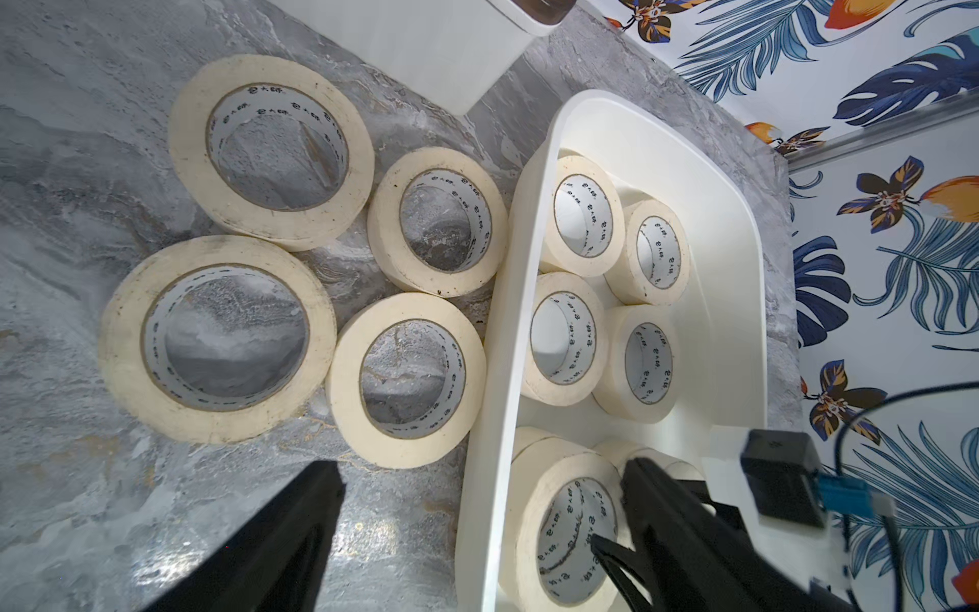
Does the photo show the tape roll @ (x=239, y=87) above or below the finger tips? Above
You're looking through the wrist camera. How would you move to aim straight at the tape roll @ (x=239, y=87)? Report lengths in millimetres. 152 millimeters left and 95 millimeters up
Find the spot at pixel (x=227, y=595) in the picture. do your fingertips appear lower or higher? Higher
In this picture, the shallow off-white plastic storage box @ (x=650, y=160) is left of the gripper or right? Right
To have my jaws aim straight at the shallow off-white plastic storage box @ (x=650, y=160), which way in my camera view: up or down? Up
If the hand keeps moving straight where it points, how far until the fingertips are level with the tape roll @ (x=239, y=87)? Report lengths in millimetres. 183 millimeters
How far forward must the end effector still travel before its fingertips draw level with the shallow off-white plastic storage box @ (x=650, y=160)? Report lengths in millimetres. 327 millimeters
